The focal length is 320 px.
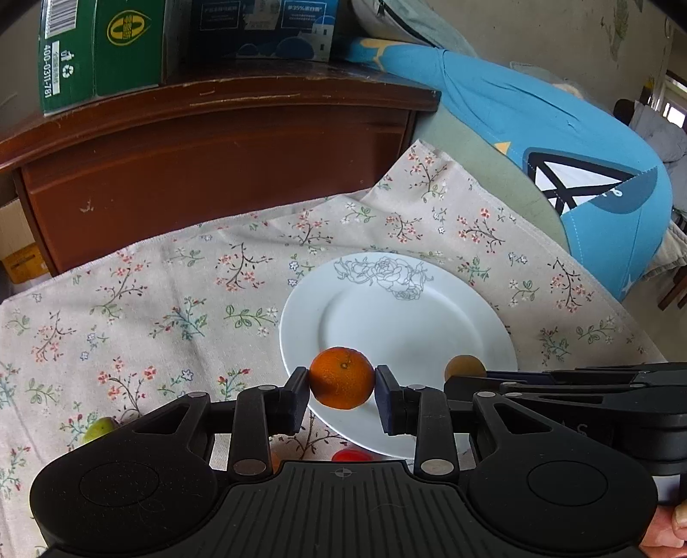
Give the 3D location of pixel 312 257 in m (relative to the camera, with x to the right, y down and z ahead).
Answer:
(-0.031, -0.037, 0.307)

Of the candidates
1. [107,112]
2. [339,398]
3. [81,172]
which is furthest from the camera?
[81,172]

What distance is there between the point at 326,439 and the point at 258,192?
255 millimetres

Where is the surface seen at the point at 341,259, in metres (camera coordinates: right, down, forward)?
(-0.003, -0.035, 0.302)

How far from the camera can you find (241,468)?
6.0 cm

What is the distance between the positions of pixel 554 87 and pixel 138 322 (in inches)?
17.34

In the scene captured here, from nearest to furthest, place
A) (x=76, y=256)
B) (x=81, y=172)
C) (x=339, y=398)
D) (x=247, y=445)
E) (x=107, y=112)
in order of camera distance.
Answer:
(x=247, y=445) → (x=339, y=398) → (x=107, y=112) → (x=81, y=172) → (x=76, y=256)

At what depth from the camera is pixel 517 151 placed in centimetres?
26.6

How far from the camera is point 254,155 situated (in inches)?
11.33

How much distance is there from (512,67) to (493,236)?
2.610 feet

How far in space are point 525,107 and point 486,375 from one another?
261mm

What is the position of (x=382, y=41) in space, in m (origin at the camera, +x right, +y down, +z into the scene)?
(0.059, -0.393, 0.379)

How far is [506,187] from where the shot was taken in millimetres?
293

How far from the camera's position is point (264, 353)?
0.236 m

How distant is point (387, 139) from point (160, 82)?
266 mm

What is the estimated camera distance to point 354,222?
14.30 inches

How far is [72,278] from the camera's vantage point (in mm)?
234

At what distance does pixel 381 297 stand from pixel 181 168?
0.224 metres

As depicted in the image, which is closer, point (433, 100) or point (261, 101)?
point (261, 101)

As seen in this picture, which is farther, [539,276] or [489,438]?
[539,276]

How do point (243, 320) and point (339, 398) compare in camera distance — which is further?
point (243, 320)

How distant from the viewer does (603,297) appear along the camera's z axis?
230 millimetres

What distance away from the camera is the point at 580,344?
25.8 cm
